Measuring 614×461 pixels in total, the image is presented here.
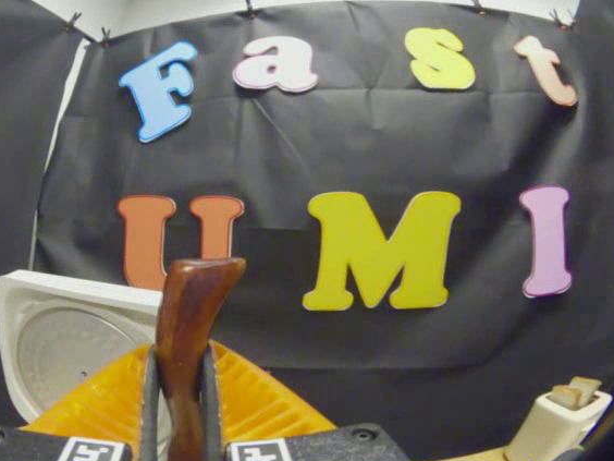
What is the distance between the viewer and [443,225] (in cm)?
79.5

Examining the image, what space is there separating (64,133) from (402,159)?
102.4 centimetres

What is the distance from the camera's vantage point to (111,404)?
0.082m

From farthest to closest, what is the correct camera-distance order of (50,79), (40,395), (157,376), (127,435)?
(50,79) → (40,395) → (157,376) → (127,435)

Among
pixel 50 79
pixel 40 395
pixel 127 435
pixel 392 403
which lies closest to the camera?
pixel 127 435

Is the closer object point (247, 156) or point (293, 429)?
point (293, 429)

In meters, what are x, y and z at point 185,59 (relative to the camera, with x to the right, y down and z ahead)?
(-0.333, -0.597, 0.908)

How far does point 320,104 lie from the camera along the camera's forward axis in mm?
864

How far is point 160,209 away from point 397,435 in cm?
86.5

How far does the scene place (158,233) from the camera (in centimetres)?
75.1

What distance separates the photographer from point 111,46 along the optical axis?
97.2 centimetres

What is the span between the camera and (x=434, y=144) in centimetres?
82.5

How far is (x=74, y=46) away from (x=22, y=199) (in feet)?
2.441

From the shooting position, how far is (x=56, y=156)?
867 millimetres

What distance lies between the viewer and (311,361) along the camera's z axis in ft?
2.518

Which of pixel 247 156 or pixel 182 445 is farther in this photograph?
pixel 247 156

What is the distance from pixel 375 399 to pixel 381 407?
0.031m

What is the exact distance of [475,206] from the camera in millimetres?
793

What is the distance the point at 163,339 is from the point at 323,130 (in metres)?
0.808

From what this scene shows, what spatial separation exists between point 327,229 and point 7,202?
873 millimetres

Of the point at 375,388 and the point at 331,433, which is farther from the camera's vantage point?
the point at 375,388

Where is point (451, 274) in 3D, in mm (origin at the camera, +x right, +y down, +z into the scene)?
(353, 117, 779)

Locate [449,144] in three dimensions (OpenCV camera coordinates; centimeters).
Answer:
(38.2, -22.7, 82.3)
